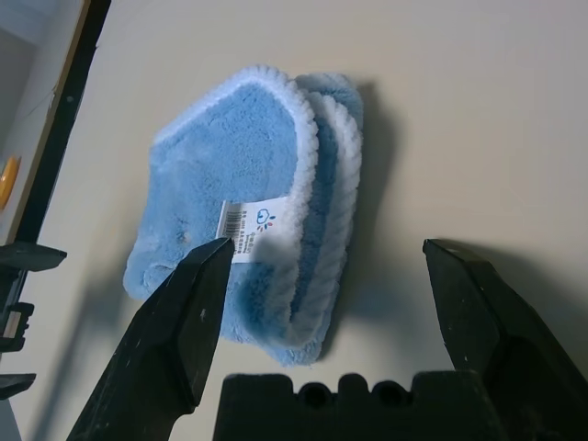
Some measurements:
How much distance separates the camera from the surface at [356, 283]? No need to be exact. Don't use digits.
One hundred forty-one millimetres
From the camera, how far is the surface at [330, 297]? No need to be exact. Don't use digits.
One hundred thirty-eight millimetres
Quick one: depth of the surface at [440, 300]? No need to be exact. Don't use digits.
One hundred eight millimetres
Report the point-to-point distance between the surface at [361, 21] and the surface at [114, 285]. No need to be exact. Don't use digits.
Two hundred seventy-seven millimetres
